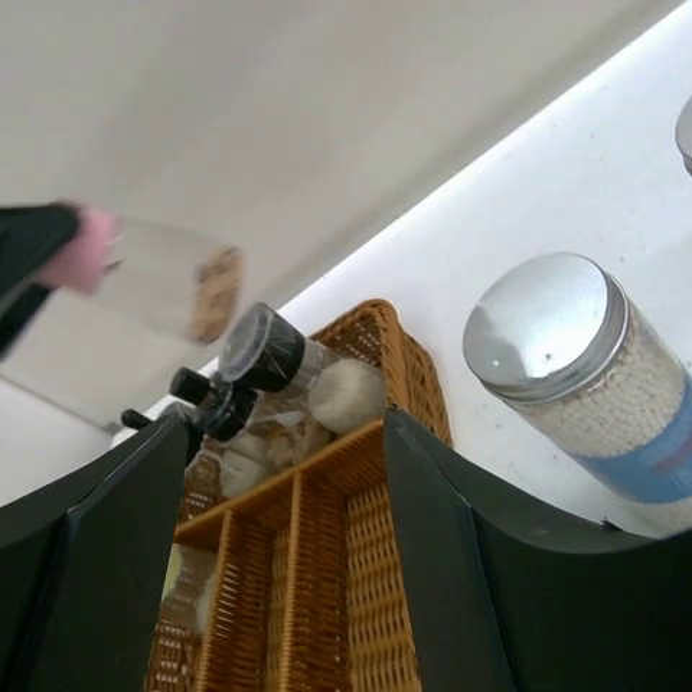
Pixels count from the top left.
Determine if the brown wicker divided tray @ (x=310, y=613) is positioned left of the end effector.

No.

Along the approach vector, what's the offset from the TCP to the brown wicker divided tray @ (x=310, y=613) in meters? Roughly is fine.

0.02 m.

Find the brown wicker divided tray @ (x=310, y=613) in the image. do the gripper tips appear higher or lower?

Higher.

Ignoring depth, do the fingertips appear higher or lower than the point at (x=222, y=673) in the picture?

Higher.

